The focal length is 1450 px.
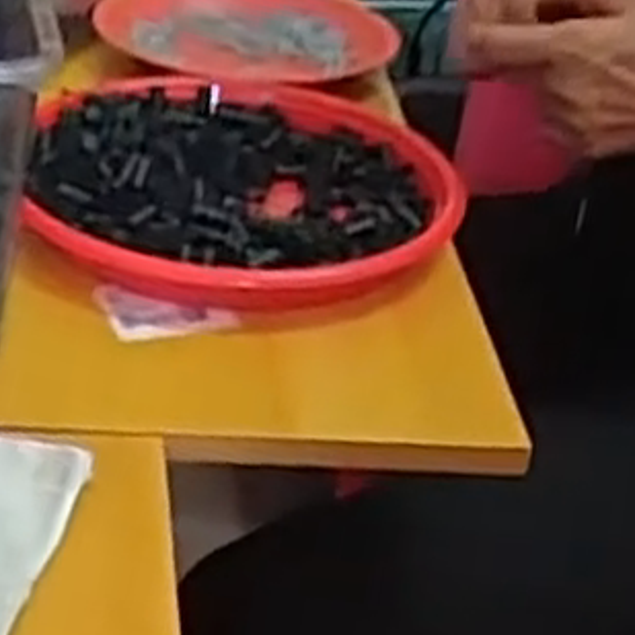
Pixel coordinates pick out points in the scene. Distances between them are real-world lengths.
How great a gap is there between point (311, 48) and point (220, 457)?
1.492ft

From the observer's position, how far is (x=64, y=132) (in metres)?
0.763

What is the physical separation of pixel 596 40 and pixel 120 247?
273 mm

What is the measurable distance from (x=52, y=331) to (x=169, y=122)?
0.712 ft

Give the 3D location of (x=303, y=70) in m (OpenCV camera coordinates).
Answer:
(-0.010, -0.167, 0.997)

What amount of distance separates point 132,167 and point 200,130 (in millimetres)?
88

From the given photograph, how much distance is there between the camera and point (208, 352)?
2.160 ft

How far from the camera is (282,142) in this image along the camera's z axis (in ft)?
2.671

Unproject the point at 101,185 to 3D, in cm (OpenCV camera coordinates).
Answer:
(-10.8, -6.6, 72.5)

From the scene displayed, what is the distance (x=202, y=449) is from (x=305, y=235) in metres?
0.144

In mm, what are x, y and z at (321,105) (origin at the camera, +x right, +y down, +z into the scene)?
(2, -122, 853)

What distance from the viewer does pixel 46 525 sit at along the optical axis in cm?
52.2

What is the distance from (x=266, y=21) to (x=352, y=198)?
24.6 cm

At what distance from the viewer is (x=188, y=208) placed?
71.9cm

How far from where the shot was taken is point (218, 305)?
0.670 meters

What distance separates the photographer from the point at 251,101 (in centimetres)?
86.3

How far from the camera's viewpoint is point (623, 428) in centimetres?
78.2

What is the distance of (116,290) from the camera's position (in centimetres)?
67.7
